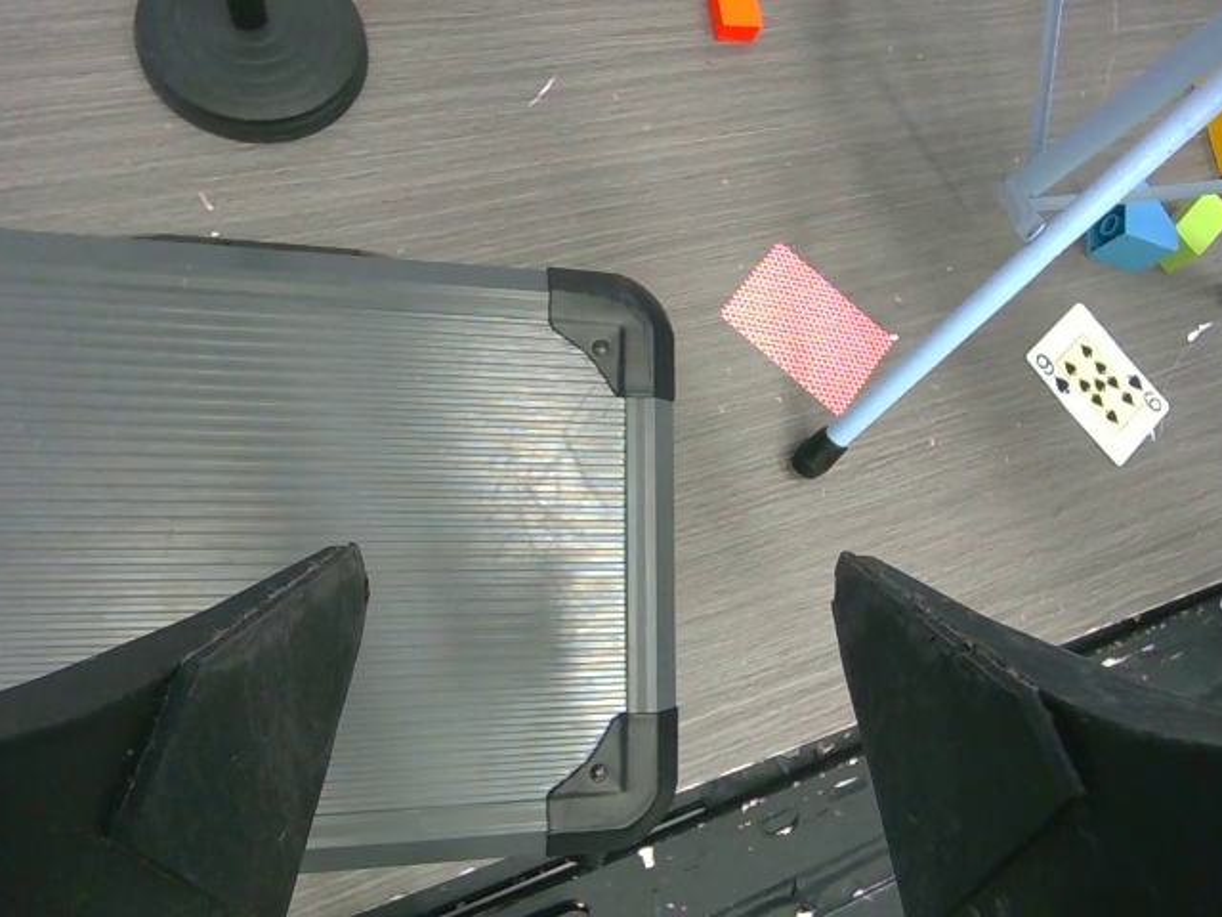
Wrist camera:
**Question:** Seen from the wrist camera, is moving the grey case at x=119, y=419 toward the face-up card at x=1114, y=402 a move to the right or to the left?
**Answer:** Right

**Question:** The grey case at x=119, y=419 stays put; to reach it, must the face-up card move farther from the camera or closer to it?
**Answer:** Closer

